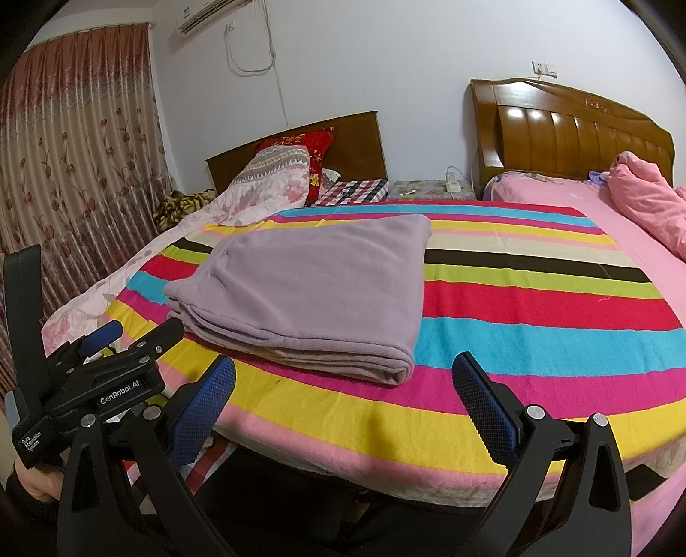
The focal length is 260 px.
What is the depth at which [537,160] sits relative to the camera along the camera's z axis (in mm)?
1071

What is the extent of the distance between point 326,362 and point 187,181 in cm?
267.6

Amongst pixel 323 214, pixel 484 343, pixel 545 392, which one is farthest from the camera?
pixel 323 214

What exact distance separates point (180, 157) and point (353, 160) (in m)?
1.73

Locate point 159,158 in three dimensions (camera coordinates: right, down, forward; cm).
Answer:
(-172.5, -118.3, 179.8)

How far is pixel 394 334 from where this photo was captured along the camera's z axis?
0.20m

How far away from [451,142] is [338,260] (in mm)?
1527

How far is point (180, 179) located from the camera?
2110 millimetres

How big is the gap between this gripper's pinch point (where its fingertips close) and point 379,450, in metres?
0.08

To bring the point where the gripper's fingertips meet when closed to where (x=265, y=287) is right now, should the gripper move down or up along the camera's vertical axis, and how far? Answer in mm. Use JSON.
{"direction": "up", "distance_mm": 34}

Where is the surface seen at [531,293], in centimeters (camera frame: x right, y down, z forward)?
(21.6, 1.0, 25.1)

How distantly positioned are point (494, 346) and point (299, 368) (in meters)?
0.18

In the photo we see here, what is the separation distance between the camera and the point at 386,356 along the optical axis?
18.6cm

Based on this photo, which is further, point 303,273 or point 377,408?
point 303,273

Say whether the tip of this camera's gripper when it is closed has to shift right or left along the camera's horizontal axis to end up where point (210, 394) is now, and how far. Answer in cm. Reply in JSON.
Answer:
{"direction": "left", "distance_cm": 5.1}

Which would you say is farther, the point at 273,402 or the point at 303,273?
the point at 303,273

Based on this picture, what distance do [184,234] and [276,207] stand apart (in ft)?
1.79

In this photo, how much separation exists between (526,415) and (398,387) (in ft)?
0.47

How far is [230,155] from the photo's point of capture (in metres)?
1.81

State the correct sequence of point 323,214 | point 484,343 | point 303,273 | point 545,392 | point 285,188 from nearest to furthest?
point 545,392, point 484,343, point 303,273, point 323,214, point 285,188

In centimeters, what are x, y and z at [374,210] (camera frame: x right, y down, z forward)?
(6.5, -16.9, 57.5)

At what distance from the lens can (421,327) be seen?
0.25 metres

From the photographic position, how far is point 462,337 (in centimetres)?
22.6

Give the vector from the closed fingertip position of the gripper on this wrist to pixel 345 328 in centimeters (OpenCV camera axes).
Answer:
(-0.1, -0.2, 7.9)

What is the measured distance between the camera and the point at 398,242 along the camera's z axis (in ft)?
1.00

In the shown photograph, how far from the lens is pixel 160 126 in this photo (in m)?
1.71
